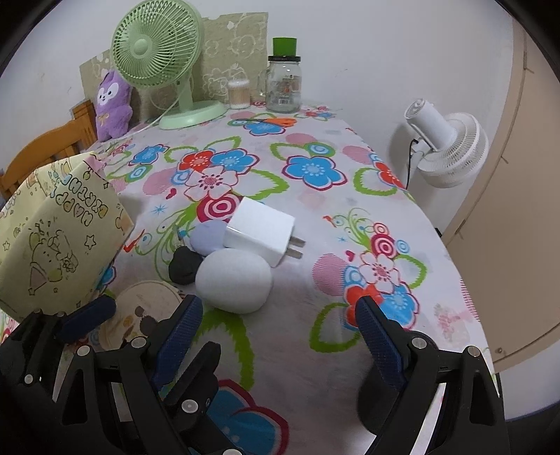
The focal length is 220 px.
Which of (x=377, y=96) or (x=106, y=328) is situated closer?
(x=106, y=328)

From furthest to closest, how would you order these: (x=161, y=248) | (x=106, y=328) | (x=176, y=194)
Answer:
(x=176, y=194) > (x=161, y=248) > (x=106, y=328)

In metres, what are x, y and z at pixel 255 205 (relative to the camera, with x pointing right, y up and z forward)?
(-0.018, 0.027, 0.167)

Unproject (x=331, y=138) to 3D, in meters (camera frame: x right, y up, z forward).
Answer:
(0.094, 0.177, 0.339)

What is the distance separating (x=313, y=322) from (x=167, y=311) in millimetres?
103

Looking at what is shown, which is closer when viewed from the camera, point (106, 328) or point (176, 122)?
point (106, 328)

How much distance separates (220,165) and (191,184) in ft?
0.17

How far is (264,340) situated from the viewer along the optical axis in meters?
0.13

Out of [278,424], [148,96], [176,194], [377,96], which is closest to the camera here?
[278,424]

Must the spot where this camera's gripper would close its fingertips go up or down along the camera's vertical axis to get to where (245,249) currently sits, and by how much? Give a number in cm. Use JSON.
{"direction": "up", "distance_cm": 2.9}

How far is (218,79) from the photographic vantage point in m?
0.46

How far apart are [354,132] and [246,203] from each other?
32.7cm

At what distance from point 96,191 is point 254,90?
525 mm

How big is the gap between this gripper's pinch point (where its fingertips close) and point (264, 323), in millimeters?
25

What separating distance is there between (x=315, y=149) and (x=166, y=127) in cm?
34.6

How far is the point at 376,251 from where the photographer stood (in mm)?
180

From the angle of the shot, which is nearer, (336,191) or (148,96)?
(336,191)

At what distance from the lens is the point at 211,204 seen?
218 mm

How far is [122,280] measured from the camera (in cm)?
15.4

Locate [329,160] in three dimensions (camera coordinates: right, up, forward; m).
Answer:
(0.073, 0.110, 0.282)

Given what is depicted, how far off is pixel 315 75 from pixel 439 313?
0.62m

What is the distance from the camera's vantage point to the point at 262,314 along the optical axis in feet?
0.47

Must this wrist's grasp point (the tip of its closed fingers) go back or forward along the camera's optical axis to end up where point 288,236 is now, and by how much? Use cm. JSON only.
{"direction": "forward", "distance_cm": 3.1}

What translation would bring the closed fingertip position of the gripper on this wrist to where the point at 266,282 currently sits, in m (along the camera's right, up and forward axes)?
(-0.009, 0.008, 0.014)

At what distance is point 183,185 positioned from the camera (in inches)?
9.56

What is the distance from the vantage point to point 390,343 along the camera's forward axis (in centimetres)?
7.1

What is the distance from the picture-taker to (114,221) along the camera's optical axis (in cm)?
16.0
